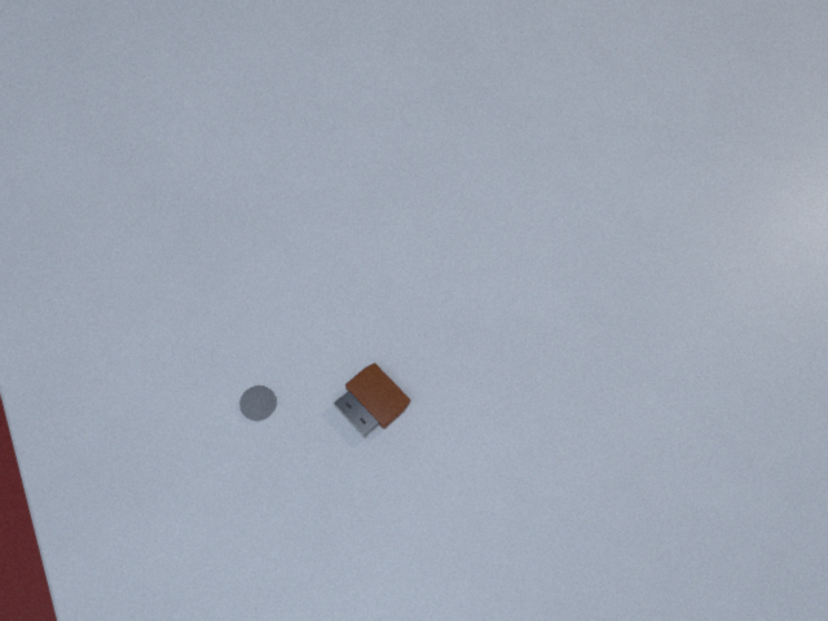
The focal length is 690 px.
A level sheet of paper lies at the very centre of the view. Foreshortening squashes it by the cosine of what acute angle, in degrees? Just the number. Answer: 26
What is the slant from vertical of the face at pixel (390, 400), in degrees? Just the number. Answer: 90
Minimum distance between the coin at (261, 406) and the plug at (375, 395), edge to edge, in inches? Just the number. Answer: 1.2
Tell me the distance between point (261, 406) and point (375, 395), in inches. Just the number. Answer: 2.4
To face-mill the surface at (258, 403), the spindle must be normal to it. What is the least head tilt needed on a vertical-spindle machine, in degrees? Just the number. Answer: 0
